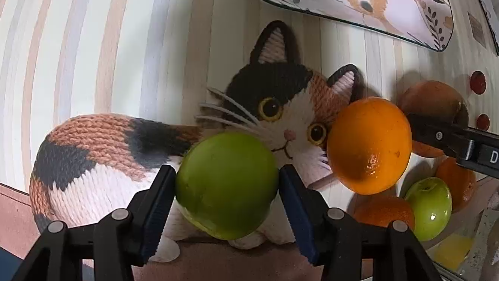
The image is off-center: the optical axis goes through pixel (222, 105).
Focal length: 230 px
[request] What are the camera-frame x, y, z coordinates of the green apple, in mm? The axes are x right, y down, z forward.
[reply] (-1, 36, 95)
